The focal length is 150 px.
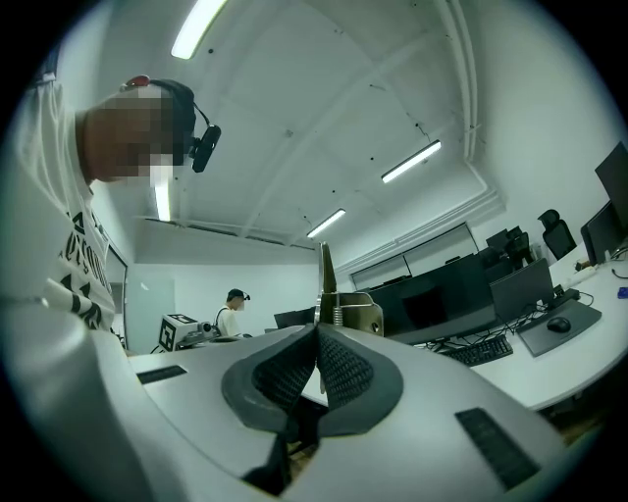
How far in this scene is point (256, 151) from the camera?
2025mm

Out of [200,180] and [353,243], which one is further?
[353,243]

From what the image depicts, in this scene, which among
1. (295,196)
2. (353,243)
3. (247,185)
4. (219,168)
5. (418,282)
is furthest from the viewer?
(353,243)

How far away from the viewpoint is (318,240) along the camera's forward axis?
5.406 m

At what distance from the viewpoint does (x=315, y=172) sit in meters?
2.726

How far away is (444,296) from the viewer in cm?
59.5

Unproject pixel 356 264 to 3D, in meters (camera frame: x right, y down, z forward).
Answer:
(1.160, 0.433, 4.283)

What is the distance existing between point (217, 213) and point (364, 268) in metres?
4.310

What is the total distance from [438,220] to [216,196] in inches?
187.04

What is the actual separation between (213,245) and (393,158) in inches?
182.34

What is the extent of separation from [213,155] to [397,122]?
121.05 inches

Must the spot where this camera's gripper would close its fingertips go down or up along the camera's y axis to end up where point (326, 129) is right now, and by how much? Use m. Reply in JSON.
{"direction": "up", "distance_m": 1.910}

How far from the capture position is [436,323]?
60.5 centimetres

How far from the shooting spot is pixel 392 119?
71.59 inches

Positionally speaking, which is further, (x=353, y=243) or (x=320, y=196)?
(x=353, y=243)

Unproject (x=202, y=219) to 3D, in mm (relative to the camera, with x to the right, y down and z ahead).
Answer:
(-2809, -747, 3078)

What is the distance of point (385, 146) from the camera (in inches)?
92.86

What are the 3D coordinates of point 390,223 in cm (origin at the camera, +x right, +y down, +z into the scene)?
(196.4, -71.8, 375.3)

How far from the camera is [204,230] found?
3.217m

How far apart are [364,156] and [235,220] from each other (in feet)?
11.027

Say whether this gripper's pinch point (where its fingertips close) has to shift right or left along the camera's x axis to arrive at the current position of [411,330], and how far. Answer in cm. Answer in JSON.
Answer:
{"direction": "right", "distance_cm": 53.0}

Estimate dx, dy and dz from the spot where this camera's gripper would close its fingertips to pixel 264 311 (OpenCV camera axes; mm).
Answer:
(-1293, 1469, 3283)

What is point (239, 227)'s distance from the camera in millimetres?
3682

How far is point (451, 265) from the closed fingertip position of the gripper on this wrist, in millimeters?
811

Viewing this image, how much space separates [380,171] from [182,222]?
4.691 metres

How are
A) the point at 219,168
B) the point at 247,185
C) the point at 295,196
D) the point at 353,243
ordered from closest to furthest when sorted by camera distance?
the point at 219,168, the point at 247,185, the point at 295,196, the point at 353,243

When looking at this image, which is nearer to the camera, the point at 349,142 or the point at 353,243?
the point at 349,142
